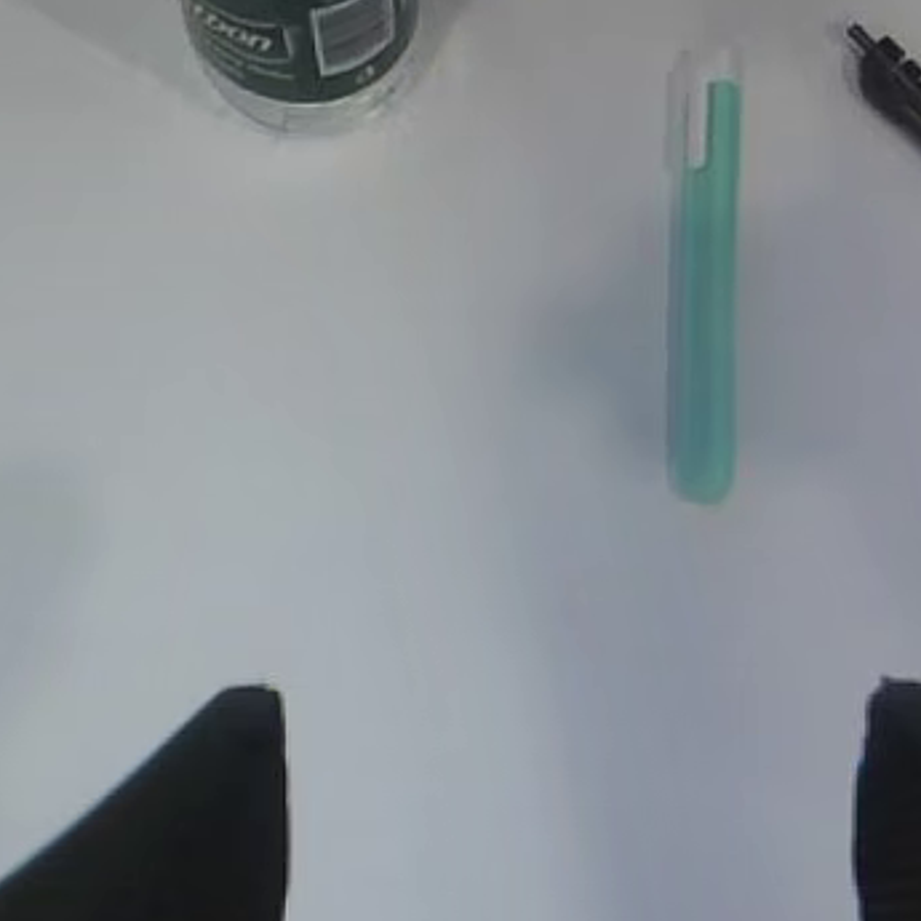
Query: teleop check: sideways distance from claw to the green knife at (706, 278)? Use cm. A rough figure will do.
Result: 4 centimetres right.
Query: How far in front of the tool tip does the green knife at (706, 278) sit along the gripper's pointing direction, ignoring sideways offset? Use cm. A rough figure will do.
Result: 25 centimetres.
